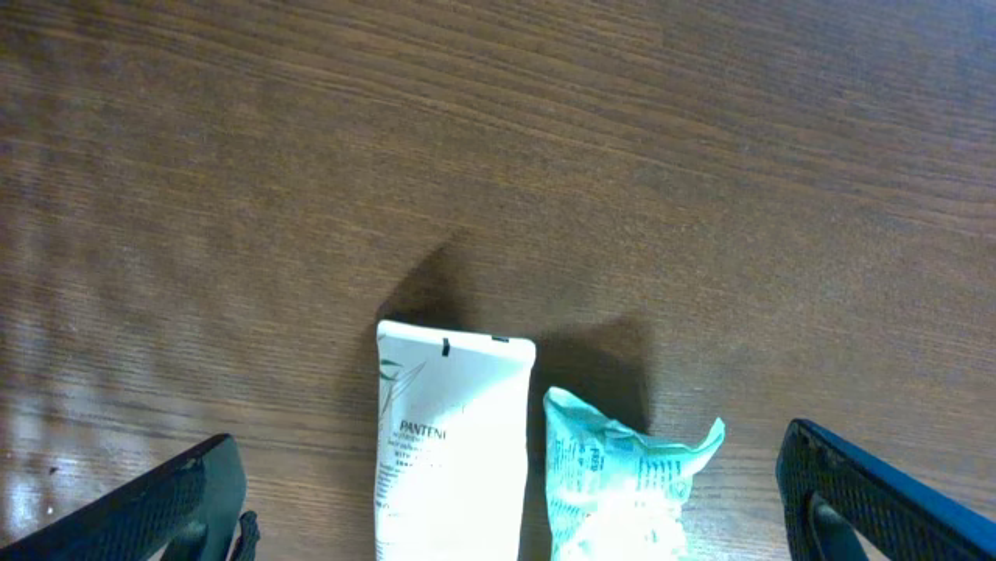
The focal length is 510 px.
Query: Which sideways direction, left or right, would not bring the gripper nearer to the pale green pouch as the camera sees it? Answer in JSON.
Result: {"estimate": "left"}
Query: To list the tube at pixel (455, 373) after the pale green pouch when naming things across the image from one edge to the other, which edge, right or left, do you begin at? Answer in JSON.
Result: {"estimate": "right"}
